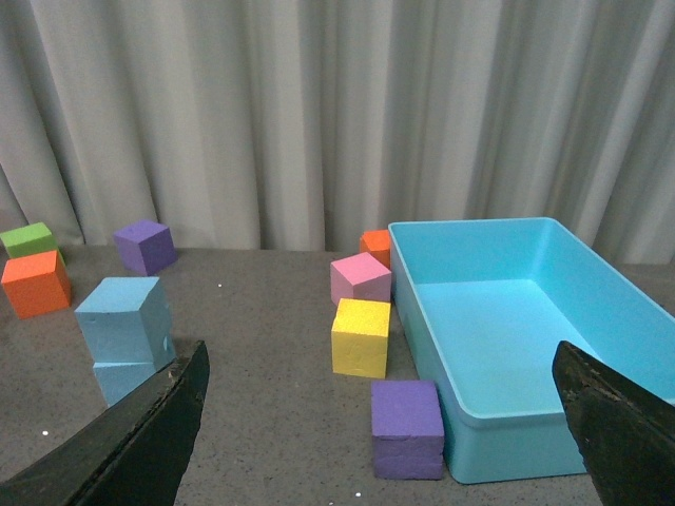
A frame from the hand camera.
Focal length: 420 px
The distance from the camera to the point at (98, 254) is 28.4 inches.
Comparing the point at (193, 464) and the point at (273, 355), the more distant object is the point at (273, 355).
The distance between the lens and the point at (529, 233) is 24.1 inches.
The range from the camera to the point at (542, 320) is 21.9 inches.
